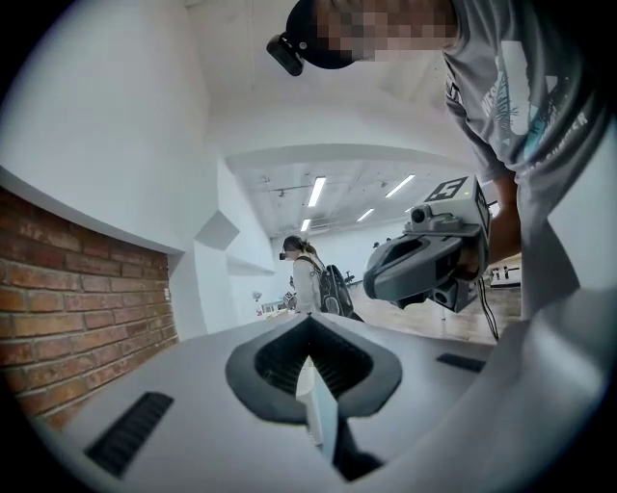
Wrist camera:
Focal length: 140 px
distance camera the spot at [199, 179]
Measure in inches. Leave out the unit.

28.9

Figure out whether the spot at [400, 135] or the spot at [398, 242] is nearer the camera.

spot at [398, 242]

How far would I have to move to get from the spot at [400, 135] to the spot at [189, 244] in a straight line? Measure in inches. Leave out the unit.

86.2

dist the spot at [199, 179] to the spot at [422, 170]? Measure in inches. Leave out the unit.

182.6

how far away is the spot at [320, 142] from the spot at [398, 242]
Measure in inches. Leave out the unit.

48.3

Could you figure out which of the spot at [222, 217] and the spot at [320, 142] is farther away?

spot at [320, 142]

